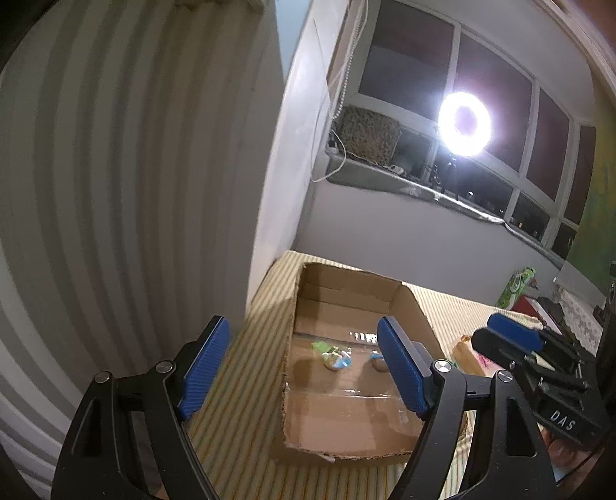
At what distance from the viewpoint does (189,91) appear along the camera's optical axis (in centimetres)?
17.2

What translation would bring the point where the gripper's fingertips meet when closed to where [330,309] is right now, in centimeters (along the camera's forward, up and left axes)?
(21.6, -4.5, -4.2)

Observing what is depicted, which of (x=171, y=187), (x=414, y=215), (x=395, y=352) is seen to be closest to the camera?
(x=395, y=352)

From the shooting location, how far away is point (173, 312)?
302 millimetres

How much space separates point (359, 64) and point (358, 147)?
61.4 cm

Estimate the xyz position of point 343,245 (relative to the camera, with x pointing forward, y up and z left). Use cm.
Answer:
(91.5, 4.1, -15.9)

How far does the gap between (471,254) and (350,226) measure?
0.566 m

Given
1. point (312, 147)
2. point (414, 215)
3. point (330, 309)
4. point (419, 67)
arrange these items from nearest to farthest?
point (330, 309), point (312, 147), point (414, 215), point (419, 67)

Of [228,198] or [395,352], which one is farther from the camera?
[228,198]

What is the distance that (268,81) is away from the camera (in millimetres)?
160

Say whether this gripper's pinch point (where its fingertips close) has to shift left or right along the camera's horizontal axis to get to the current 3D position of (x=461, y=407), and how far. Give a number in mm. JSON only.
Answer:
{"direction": "right", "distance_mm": 47}

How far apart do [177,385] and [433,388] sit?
8.8 cm

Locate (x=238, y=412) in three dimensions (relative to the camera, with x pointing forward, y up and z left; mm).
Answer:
(178, -145, 59)

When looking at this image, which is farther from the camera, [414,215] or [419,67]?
[419,67]

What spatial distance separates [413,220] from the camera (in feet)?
2.724

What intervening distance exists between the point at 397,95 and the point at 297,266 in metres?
1.469

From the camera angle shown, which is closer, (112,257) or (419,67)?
(112,257)

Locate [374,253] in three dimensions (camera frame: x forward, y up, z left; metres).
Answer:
(0.911, 0.009, -0.282)

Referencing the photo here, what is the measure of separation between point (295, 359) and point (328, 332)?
0.068 m

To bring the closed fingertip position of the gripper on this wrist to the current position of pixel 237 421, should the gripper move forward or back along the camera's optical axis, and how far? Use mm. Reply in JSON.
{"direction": "forward", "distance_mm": 40}

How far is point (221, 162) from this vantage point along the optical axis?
0.660 ft

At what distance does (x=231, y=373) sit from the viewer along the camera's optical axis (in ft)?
0.709

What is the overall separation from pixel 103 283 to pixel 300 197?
58.6 centimetres

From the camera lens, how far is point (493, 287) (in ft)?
2.938

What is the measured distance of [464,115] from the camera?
2.207 feet

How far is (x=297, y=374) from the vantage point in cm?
23.2

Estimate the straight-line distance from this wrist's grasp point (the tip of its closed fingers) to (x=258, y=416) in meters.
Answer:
0.131
